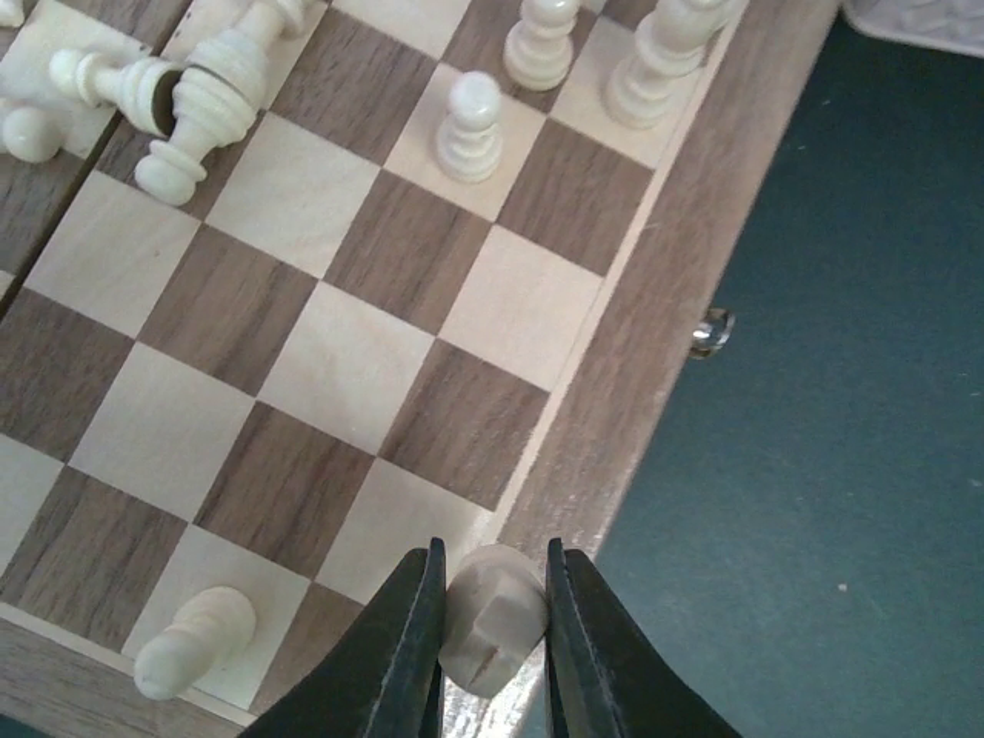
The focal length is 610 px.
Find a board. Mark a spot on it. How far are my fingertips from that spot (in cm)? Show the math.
Where the fingertips would meet: at (498, 581), depth ≈ 9.6 cm
Board: at (295, 375), depth ≈ 13.7 cm
Forward = object depth − fingertip depth = 13.7 − 9.6 = 4.1 cm
Right of the fingertips ≈ -4.6 cm
Down from the fingertips ≈ -3.2 cm
Distance = √(forward² + right² + down²) = √(4.1² + (-4.6)² + (-3.2)²) = 6.9 cm
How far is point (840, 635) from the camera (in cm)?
16.7
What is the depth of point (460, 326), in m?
0.14
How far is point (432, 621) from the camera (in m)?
0.07
